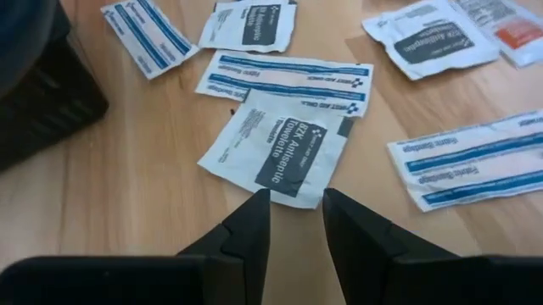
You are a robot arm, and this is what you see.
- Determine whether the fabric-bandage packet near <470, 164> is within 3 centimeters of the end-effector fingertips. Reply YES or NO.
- NO
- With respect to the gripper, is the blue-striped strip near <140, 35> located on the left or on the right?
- My answer: left.
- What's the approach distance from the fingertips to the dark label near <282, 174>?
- Still 1.8 centimeters.
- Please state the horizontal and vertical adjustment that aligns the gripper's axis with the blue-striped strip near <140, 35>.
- Go 9.9 centimeters to the left and 6.9 centimeters up.
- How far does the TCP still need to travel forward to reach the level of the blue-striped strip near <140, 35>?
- 10.2 centimeters ahead.
